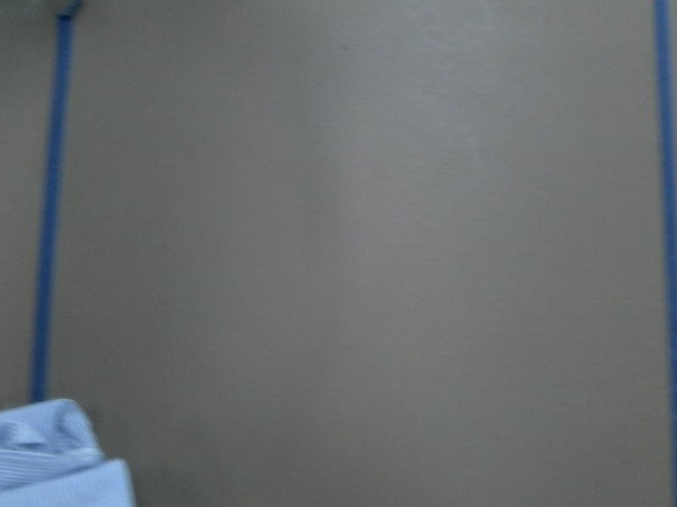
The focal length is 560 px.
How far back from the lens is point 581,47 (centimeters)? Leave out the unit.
37.5

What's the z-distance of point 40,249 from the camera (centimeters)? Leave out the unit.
34.6

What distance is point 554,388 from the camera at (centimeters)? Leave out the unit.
34.2

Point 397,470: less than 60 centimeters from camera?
yes

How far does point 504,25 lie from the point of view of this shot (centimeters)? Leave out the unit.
37.6

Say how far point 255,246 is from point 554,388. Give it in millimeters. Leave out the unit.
205

